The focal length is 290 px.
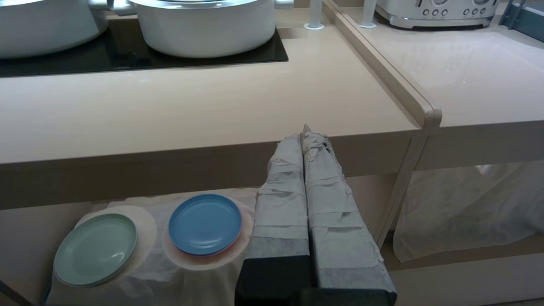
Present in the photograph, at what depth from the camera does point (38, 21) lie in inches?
23.39

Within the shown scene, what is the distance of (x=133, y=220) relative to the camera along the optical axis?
2.563 feet

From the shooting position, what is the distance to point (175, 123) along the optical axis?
44.6cm

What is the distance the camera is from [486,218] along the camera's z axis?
78.2cm

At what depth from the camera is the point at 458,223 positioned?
789 millimetres

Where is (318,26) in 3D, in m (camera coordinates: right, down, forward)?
(0.122, -0.334, 0.768)

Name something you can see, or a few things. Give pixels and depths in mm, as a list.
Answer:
- mint-green plate (96, 248): 732 mm
- blue plate (205, 224): 779 mm

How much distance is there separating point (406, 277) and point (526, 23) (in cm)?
73.4

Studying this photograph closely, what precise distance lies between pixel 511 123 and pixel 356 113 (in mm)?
241

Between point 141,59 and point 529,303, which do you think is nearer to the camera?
point 141,59

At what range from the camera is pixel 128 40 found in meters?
0.700

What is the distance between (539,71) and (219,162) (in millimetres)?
659

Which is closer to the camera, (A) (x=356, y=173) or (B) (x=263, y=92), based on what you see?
(A) (x=356, y=173)

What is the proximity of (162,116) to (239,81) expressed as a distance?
0.159 m

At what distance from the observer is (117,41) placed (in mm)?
696

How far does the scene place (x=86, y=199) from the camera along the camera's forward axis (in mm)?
451

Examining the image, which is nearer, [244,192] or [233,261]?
[233,261]

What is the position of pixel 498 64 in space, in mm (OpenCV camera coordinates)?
(480, -188, 601)
